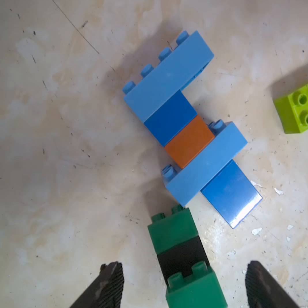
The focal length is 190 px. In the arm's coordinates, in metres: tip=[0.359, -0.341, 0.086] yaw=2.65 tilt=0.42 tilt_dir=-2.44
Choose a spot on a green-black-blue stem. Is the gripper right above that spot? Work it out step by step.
Green-black-blue stem: pixel (195, 295)
Spot straight below the gripper: (173, 240)
Offset right in the picture ~ 0.010 m
Offset up in the picture ~ -0.022 m
Picture right, in the arm's axes = (cos(yaw), sin(yaw)) = (cos(2.65), sin(2.65)) = (-0.882, 0.472)
Picture up, in the arm's axes = (-sin(yaw), cos(yaw)) = (-0.472, -0.882)
Move = offset right * picture right + offset up * picture up = 0.010 * (-0.882, 0.472) + (-0.022) * (-0.472, -0.882) = (0.002, 0.024) m
Goal = tip + move = (0.359, -0.341) + (0.002, 0.024) = (0.361, -0.317) m
Length of the move = sqrt(0.002**2 + 0.024**2) = 0.024 m
Lined up (within 0.02 m)? 0.024 >= 0.02, so no
